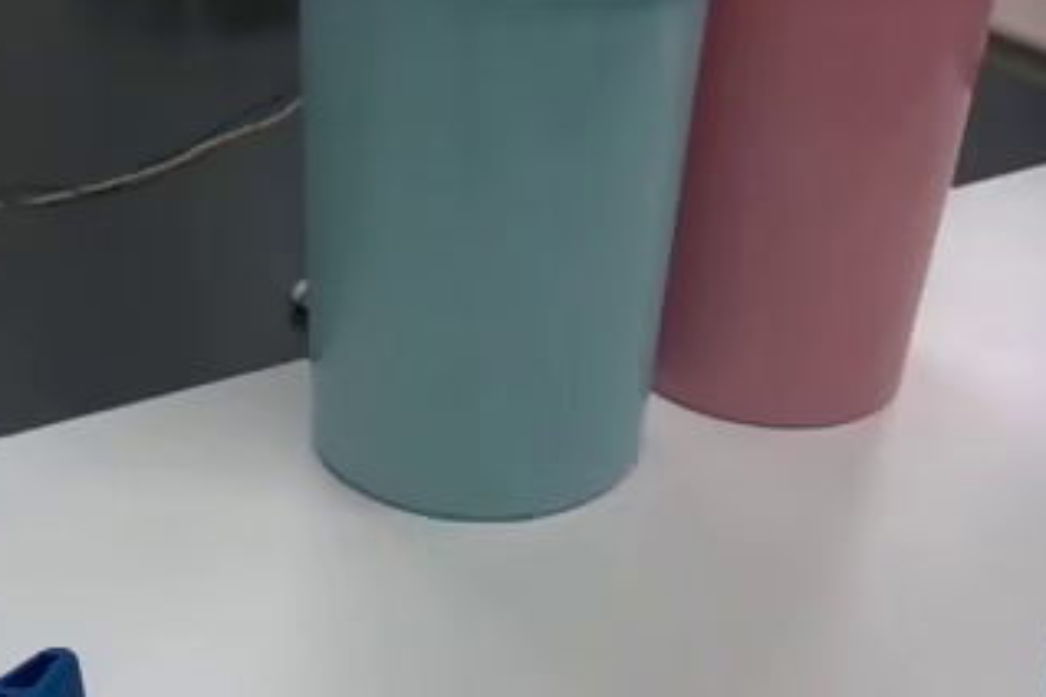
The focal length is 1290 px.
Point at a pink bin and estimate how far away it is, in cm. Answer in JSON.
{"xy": [833, 90], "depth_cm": 53.2}
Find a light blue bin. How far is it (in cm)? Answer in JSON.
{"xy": [495, 149], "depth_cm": 44.9}
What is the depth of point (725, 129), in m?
0.55
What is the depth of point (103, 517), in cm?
50.7
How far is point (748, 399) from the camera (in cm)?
60.8
